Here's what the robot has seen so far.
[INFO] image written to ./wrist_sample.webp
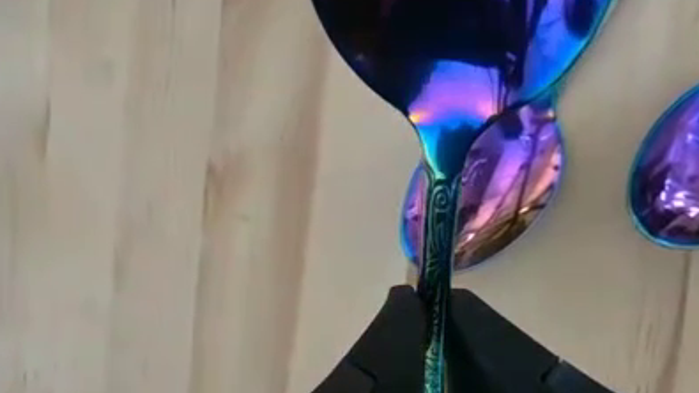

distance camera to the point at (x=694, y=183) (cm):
14.9
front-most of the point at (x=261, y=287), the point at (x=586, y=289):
point at (x=586, y=289)
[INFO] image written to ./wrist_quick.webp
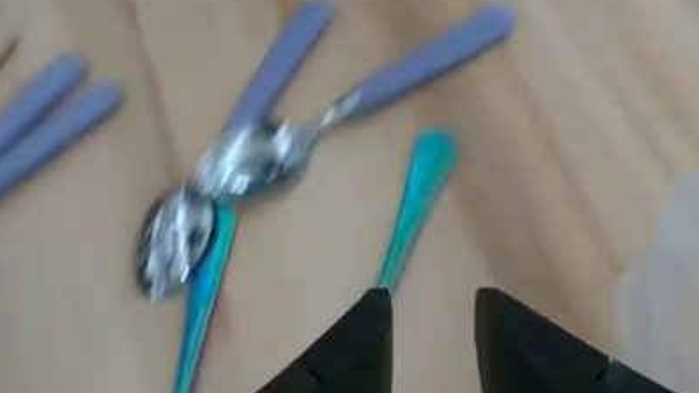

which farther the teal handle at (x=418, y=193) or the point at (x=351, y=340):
teal handle at (x=418, y=193)
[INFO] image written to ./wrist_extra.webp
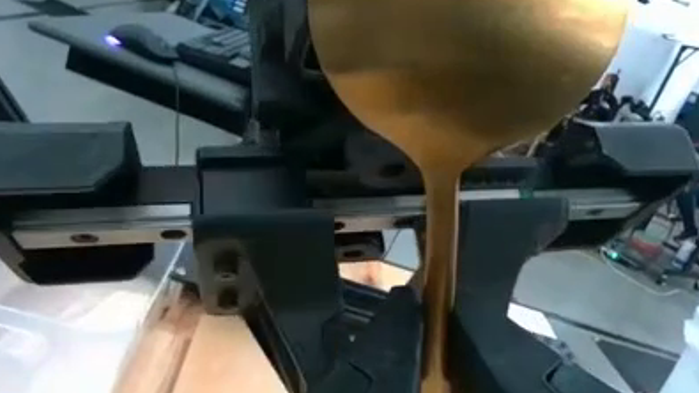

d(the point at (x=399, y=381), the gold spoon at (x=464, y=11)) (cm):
5.6
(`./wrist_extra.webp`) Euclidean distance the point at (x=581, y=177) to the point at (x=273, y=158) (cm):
8.8
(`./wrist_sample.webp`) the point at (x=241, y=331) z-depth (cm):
23.9
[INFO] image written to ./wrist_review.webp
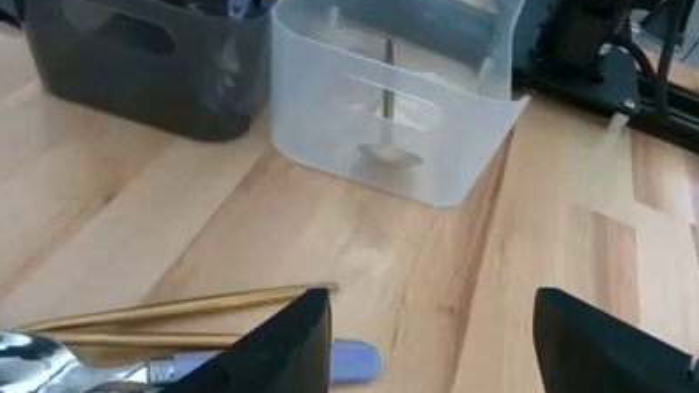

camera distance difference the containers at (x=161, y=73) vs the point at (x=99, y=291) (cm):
6.4
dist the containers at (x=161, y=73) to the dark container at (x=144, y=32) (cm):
2.4
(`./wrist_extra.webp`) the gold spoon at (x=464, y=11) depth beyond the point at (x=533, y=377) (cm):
2.0
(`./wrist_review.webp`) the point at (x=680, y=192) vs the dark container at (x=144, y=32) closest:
dark container at (x=144, y=32)
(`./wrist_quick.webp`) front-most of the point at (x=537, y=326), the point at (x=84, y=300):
point at (x=537, y=326)
